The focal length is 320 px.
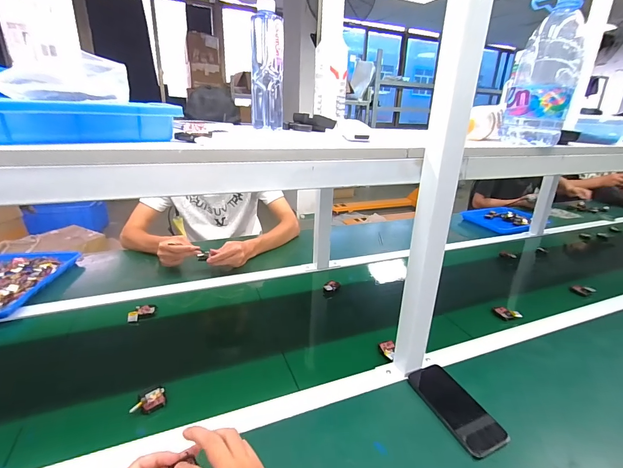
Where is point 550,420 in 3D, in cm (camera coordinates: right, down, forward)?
(37.9, 29.3, 50.4)

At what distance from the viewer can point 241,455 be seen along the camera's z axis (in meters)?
0.363

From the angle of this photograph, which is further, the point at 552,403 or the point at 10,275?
the point at 10,275

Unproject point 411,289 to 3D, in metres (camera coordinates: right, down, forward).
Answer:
(0.170, 0.093, 0.541)

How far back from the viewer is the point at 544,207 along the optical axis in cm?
112.6

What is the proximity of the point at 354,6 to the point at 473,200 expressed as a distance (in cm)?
158.7

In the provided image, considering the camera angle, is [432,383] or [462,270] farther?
[462,270]

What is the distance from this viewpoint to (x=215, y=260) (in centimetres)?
88.6

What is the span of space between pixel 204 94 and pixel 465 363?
36.81 inches

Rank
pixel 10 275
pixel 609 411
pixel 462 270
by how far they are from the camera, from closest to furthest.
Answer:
1. pixel 609 411
2. pixel 10 275
3. pixel 462 270

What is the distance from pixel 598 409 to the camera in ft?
1.690

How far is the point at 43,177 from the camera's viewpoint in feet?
1.085

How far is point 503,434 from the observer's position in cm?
48.4

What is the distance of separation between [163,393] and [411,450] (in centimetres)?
39.6

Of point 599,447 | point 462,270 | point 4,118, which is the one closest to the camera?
point 4,118

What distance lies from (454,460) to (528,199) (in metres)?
1.297

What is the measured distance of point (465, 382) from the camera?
22.36 inches

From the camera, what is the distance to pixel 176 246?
2.835ft

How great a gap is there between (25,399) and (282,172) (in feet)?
3.622

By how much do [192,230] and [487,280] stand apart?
1.244m

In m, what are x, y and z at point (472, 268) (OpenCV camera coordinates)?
(0.720, 0.152, 1.407)

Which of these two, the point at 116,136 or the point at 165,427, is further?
the point at 165,427

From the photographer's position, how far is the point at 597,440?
47.5cm
